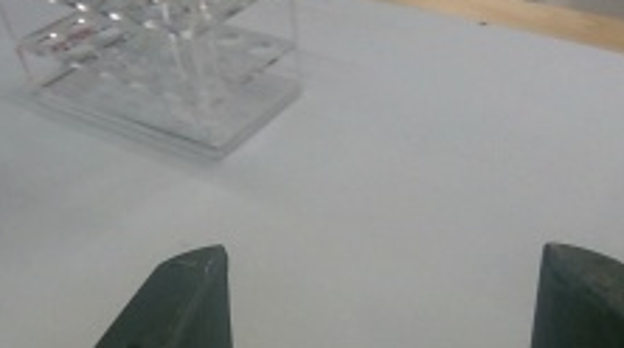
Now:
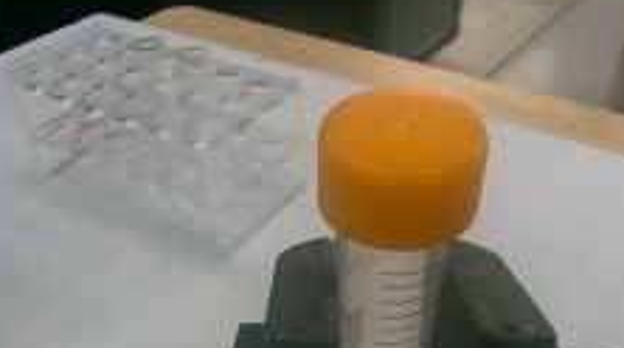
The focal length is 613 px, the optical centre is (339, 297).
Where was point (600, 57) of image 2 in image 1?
[614, 0]
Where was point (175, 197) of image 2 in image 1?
[166, 98]
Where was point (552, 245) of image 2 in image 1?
[557, 141]
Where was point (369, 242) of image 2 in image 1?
moved
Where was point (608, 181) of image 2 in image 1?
[617, 79]
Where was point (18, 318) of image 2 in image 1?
[10, 220]
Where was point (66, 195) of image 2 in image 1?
[57, 107]
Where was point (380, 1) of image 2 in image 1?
out of view
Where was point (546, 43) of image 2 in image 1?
out of view
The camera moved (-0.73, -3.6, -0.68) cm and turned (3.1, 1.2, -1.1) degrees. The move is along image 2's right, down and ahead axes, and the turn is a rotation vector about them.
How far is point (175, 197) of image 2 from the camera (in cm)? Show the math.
Match in image 1: (166, 98)
Lens distortion: small
With the camera's turn undone = (166, 98) rotated by (-3.1, -1.2, 1.1) degrees = (158, 130)
Parallax in y = 130 - 197 = -67 px
Pixels from centre = 130 - 297 = -167 px
Depth = (focal length × move down - pixels from centre × move ahead) / parallax = (613 × (-3.6) - (-167) × (-0.68)) / (-67) = (-2206.8 - 113.56) / (-67) = -2320.36 / (-67) = 34.6 cm
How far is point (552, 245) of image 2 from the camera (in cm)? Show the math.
Match in image 1: (557, 141)
Lens distortion: small
With the camera's turn undone = (557, 141) rotated by (-3.1, -1.2, 1.1) degrees = (543, 181)
Parallax in y = 181 - 245 = -64 px
Pixels from centre = 181 - 297 = -116 px
Depth = (focal length × move down - pixels from centre × move ahead) / parallax = (613 × (-3.6) - (-116) × (-0.68)) / (-64) = (-2206.8 - 78.88) / (-64) = -2285.68 / (-64) = 35.7 cm
